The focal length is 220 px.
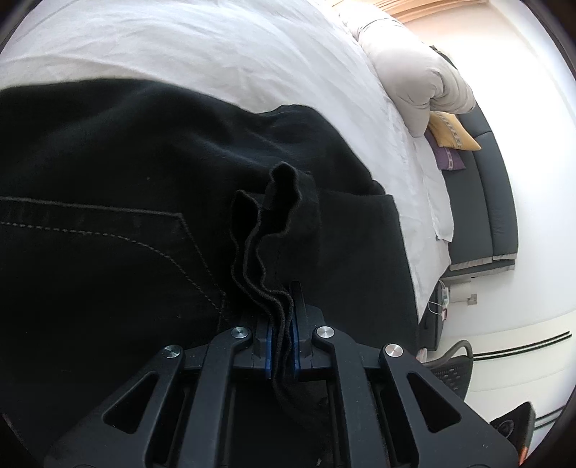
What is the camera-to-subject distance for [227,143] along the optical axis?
0.461 ft

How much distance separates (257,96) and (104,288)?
204mm

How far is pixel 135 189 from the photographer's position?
0.10 m

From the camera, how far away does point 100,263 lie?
84 millimetres

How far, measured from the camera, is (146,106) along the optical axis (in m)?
0.10

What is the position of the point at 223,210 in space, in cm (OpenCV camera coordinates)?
(-3.5, -1.3, 12.6)

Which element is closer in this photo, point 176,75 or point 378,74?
point 176,75

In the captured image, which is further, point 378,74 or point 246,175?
point 378,74

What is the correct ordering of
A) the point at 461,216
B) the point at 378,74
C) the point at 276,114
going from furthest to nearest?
the point at 461,216 → the point at 378,74 → the point at 276,114

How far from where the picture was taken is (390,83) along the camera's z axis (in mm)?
759

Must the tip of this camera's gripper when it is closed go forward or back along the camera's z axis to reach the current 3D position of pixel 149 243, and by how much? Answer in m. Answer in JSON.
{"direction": "back", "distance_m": 0.027}

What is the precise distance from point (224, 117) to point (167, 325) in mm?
140

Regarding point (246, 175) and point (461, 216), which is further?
point (461, 216)

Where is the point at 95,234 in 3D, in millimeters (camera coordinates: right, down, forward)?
(-97, 1, 84)

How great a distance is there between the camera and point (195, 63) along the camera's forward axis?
13.8 centimetres

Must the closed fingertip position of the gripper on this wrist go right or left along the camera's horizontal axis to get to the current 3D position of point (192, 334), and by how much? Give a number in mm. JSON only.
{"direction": "left", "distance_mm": 53}

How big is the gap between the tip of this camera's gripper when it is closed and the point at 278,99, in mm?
194

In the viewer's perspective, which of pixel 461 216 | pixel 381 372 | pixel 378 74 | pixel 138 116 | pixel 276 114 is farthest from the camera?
pixel 461 216

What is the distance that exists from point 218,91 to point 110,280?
0.16 m

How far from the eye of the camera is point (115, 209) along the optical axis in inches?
3.63

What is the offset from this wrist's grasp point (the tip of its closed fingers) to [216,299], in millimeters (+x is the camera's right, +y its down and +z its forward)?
(-40, 5, -8)

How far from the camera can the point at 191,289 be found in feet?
0.38

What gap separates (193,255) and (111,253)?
0.05 metres

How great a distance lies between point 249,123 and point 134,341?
171 millimetres

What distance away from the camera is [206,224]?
0.398ft

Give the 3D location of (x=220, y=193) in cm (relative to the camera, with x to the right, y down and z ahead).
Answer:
(-3.8, -2.3, 12.5)

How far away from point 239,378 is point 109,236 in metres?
0.09
